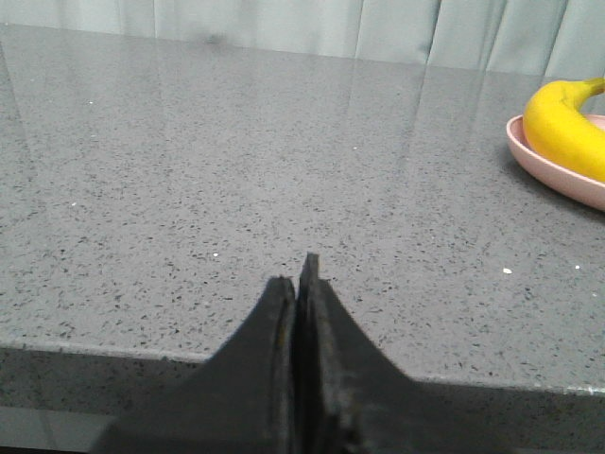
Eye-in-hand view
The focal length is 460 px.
Tell me the distance from the viewpoint to pixel (158, 135). Use a full sentence.
From the lens, pixel (158, 135) is about 38.9 centimetres away.
Depth-wise, which is further back, pixel (583, 175) or pixel (445, 359)? Use a full sentence.
As for pixel (583, 175) and pixel (445, 359), the farther away is pixel (583, 175).
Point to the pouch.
The camera can't see the pouch from here.
